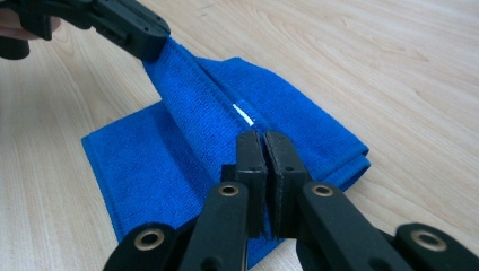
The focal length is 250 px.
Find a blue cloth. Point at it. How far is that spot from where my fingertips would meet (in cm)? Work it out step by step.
Where the fingertips would meet: at (258, 149), depth ≈ 11.2 cm
Blue cloth: at (158, 154), depth ≈ 17.6 cm
Forward = object depth − fingertip depth = 17.6 − 11.2 = 6.4 cm
Right of the fingertips ≈ -6.6 cm
Down from the fingertips ≈ 0.7 cm
Straight-line distance = √(forward² + right² + down²) = √(6.4² + (-6.6)² + 0.7²) = 9.2 cm
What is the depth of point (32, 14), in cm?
13.0
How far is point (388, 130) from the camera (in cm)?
19.4
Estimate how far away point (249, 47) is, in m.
0.281
